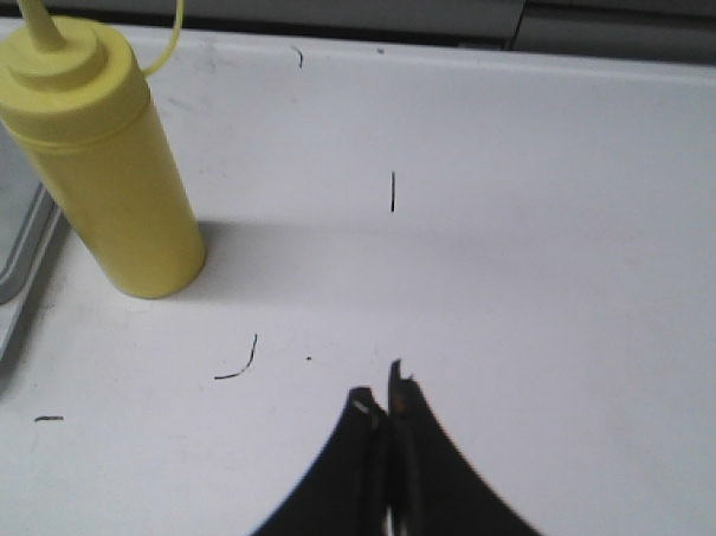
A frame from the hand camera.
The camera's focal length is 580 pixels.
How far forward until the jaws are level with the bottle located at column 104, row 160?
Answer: About 165 millimeters
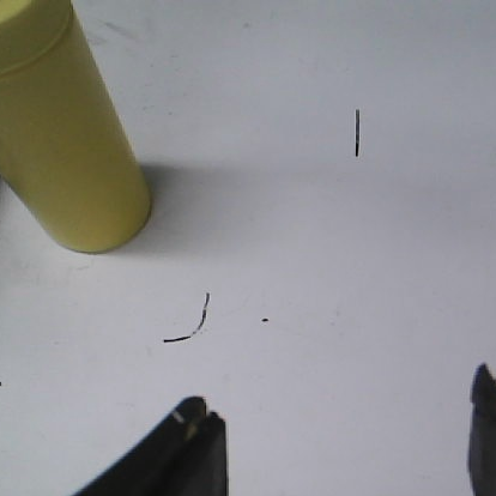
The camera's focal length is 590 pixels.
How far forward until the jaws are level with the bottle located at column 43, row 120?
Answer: About 153 millimeters
